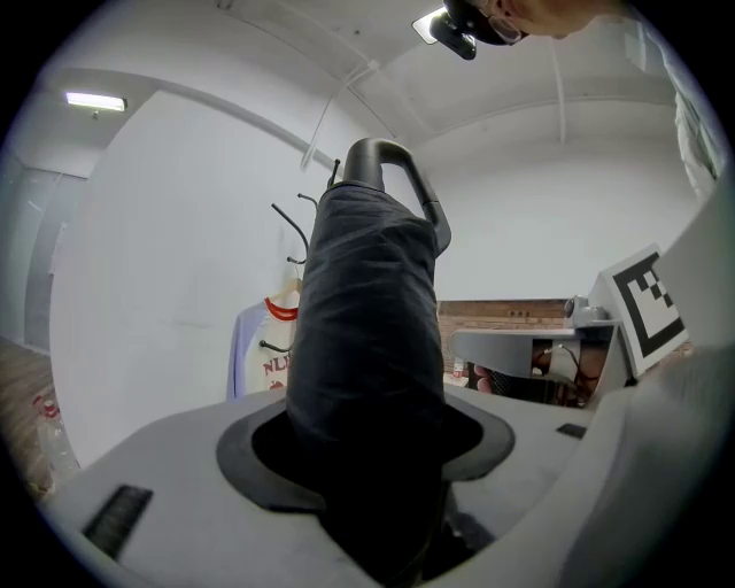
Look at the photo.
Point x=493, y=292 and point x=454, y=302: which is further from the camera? point x=454, y=302
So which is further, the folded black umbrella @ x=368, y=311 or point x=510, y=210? point x=510, y=210
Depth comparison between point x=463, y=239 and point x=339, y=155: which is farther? point x=463, y=239
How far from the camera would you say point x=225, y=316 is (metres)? ~0.64 m
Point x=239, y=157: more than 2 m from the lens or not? no
